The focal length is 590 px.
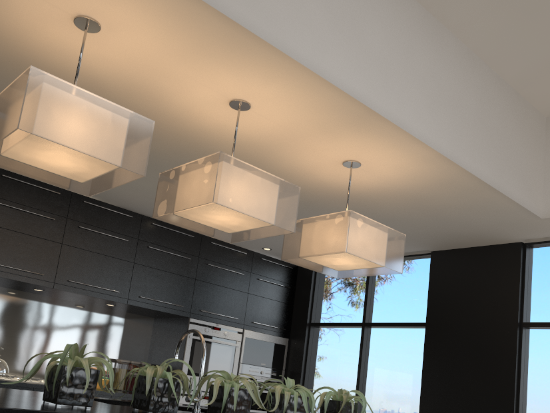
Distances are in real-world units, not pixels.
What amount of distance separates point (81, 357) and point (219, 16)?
4.98ft

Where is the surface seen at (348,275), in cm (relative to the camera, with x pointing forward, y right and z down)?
(399, 50, 47)

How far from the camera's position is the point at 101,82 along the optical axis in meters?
3.28

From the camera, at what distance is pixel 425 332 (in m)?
5.47

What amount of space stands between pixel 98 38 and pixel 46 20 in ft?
0.77

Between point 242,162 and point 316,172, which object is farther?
point 316,172

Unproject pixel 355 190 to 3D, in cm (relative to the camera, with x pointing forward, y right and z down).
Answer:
(438, 59, -11)

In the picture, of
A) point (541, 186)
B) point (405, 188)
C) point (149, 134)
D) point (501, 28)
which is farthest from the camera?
point (541, 186)

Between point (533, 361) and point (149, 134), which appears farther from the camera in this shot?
point (533, 361)

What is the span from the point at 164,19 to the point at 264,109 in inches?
33.3

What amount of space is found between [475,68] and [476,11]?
405 millimetres

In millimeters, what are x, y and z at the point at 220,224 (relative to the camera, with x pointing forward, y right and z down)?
(3220, -301, 101)

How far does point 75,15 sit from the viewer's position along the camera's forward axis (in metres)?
2.72

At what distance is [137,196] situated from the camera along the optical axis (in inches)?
203

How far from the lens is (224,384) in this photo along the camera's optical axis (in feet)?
8.82

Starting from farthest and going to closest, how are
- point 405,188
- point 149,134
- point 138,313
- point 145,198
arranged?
1. point 138,313
2. point 145,198
3. point 405,188
4. point 149,134

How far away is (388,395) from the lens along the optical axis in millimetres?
5648

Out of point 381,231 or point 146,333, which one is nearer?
point 381,231

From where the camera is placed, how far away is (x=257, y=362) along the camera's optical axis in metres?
6.37

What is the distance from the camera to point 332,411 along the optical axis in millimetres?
3065

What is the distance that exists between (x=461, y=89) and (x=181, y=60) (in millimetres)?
1876

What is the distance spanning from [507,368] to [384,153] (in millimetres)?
2345

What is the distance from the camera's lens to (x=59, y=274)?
503 cm
